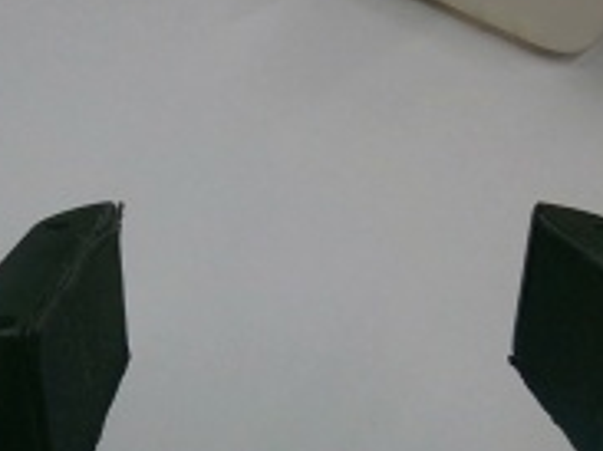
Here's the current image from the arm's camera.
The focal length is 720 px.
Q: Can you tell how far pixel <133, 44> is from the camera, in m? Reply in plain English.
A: The estimated depth of pixel <133, 44> from the camera is 0.361 meters.
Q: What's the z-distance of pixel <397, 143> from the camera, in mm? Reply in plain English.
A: The distance between the lens and pixel <397, 143> is 331 millimeters.
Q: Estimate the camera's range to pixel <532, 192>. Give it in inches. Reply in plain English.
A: Along the camera's viewing axis, pixel <532, 192> is 12.6 inches out.
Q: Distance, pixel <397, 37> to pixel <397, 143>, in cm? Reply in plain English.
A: The real-world distance between pixel <397, 37> and pixel <397, 143> is approximately 10.2 centimeters.
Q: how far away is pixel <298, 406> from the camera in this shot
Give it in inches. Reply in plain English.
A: The camera sees pixel <298, 406> at a depth of 8.5 inches.
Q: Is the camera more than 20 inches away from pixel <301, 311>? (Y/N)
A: N
